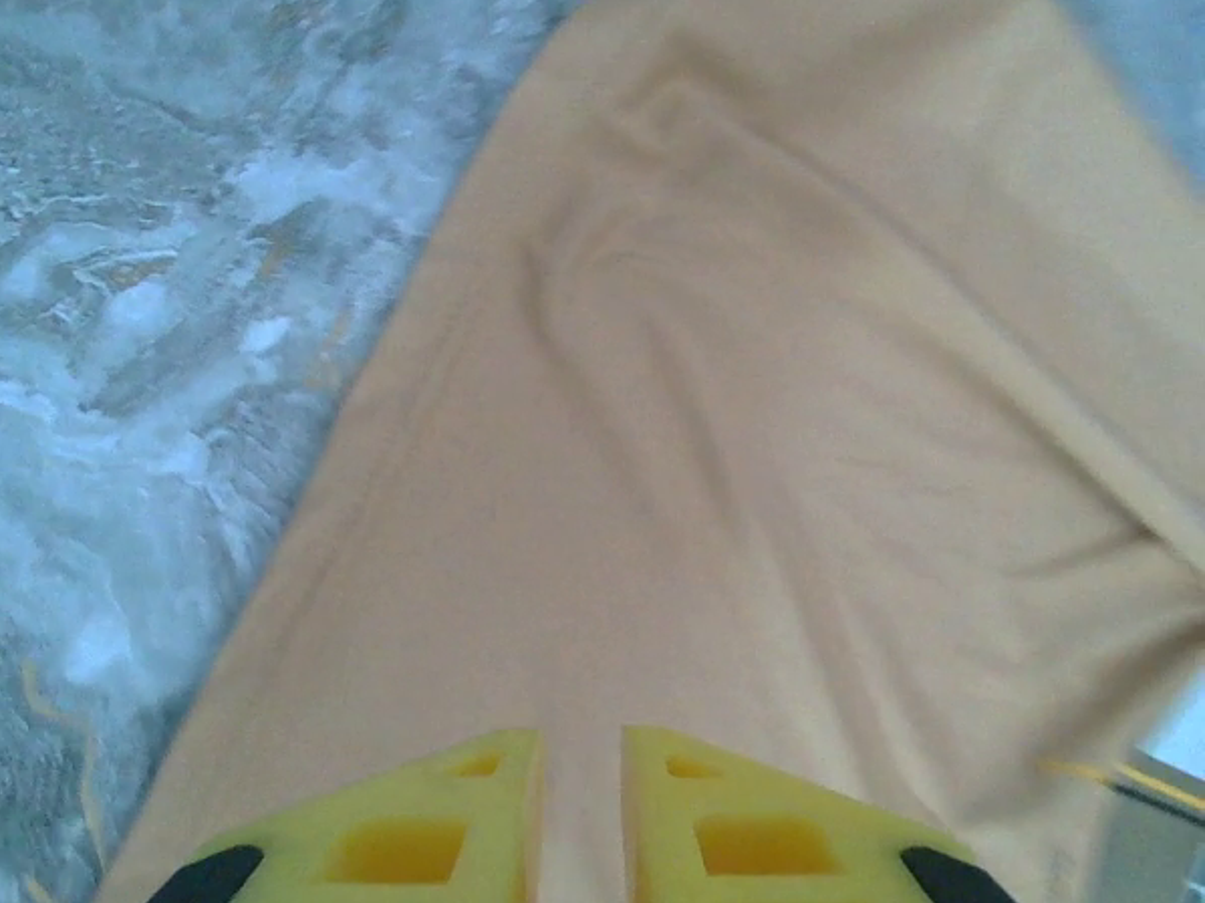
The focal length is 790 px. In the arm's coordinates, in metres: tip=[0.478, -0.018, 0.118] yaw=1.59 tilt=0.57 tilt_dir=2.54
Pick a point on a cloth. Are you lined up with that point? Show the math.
Cloth: at (768, 432)
Spot straight below the gripper: (433, 623)
Offset right in the picture ≈ 0.091 m
Offset up in the picture ≈ 0.047 m
Picture right, in the arm's axes = (cos(yaw), sin(yaw)) = (cos(1.59), sin(1.59)) = (-0.019, 1.000)
Picture up, in the arm's axes = (-sin(yaw), cos(yaw)) = (-1.000, -0.019)
Move = offset right × picture right + offset up × picture up = 0.091 × (-0.019, 1.000) + 0.047 × (-1.000, -0.019) = (-0.049, 0.090) m
New position = tip + move = (0.478, -0.018) + (-0.049, 0.090) = (0.429, 0.072) m
Length of the move = √((-0.049)² + 0.090²) = 0.102 m
Lined up (within 0.02 m)? 0.102 ≥ 0.02, so no
